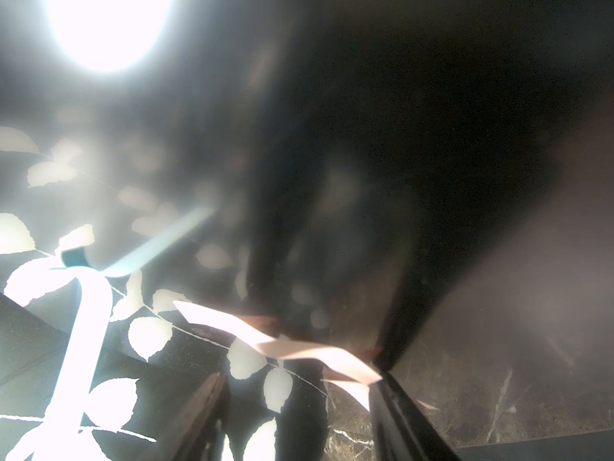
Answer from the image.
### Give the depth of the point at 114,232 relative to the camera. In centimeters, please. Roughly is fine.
9

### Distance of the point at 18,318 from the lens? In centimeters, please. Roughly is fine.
38

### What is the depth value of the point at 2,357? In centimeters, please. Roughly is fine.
36

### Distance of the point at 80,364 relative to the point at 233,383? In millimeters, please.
501

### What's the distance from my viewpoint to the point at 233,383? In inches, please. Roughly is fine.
20

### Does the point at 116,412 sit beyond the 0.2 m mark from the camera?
Yes.

